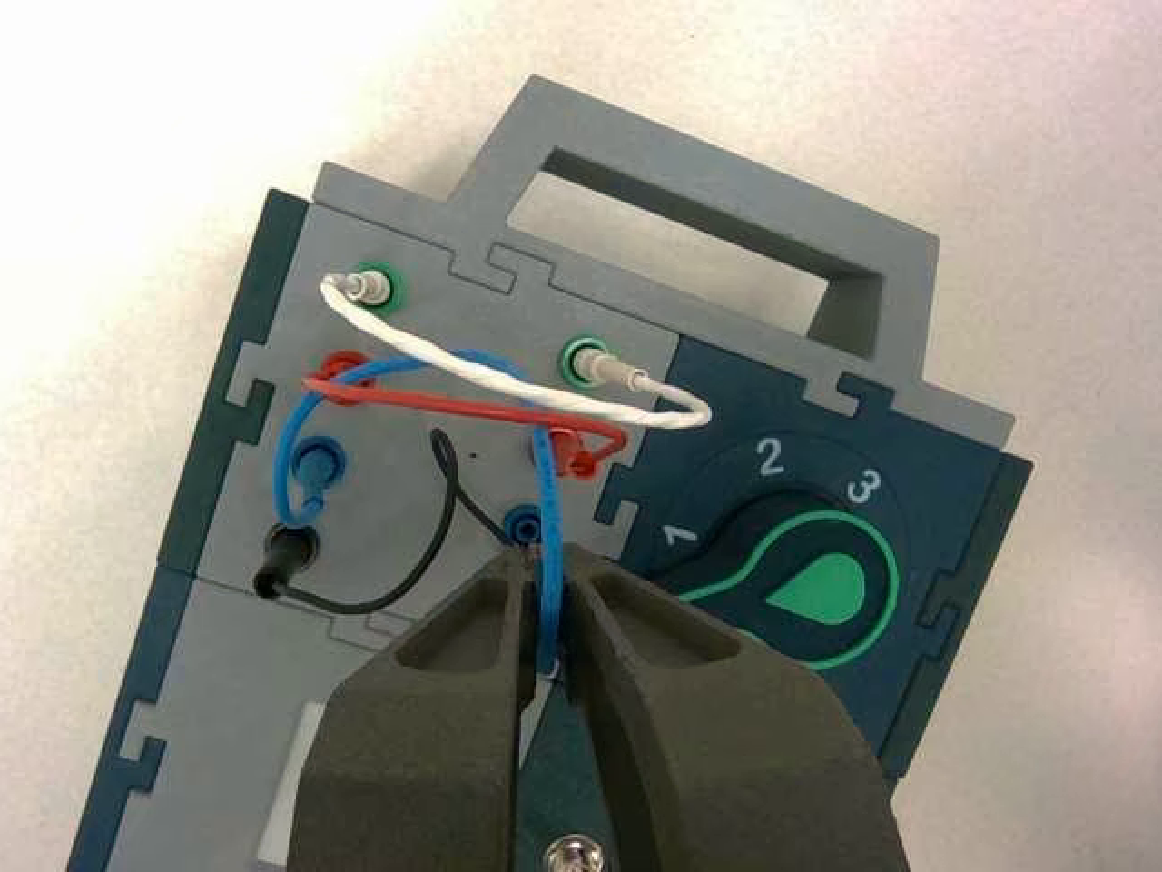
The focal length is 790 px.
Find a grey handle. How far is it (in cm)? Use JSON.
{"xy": [572, 137], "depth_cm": 19.5}
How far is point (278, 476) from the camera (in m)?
0.197
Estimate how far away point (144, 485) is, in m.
0.284
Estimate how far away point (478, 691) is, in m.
0.083
